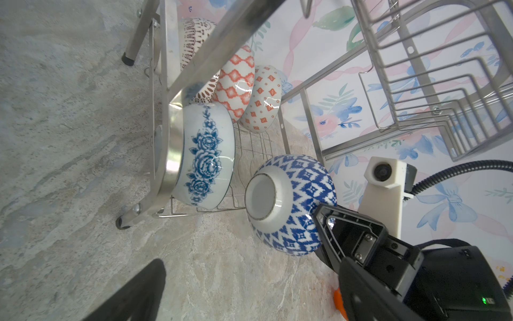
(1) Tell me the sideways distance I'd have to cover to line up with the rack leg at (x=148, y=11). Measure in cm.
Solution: Left 12.3 centimetres.
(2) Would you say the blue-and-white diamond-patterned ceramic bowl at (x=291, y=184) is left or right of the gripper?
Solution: Right.
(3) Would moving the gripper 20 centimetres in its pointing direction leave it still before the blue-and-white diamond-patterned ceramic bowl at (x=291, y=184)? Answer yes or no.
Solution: No.
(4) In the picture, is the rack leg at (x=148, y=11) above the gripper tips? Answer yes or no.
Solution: Yes.
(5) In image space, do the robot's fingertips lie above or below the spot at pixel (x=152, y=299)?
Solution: Above.
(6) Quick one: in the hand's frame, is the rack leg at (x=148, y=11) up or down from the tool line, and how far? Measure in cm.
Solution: Up 14.6 centimetres.
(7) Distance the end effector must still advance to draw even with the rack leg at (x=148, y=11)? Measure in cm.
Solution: Roughly 21.5 centimetres.
